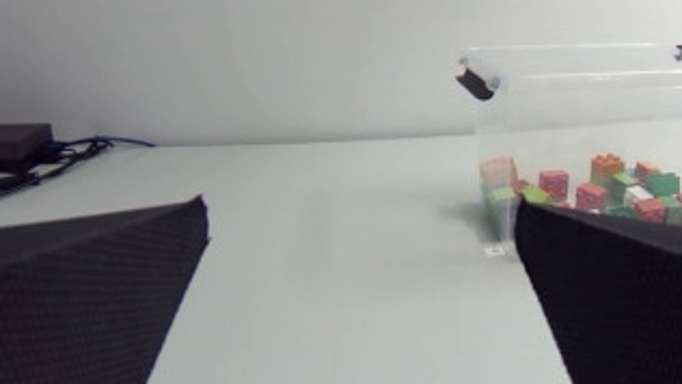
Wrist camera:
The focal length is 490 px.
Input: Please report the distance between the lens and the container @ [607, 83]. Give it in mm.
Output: 342 mm.
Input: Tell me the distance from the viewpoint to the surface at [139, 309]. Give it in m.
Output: 0.079 m.
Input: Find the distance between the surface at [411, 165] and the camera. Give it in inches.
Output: 27.0 in.
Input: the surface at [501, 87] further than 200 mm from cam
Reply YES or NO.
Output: YES.
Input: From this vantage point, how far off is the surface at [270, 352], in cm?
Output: 35.0 cm.
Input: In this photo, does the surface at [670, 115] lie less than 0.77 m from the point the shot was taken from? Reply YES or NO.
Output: YES.
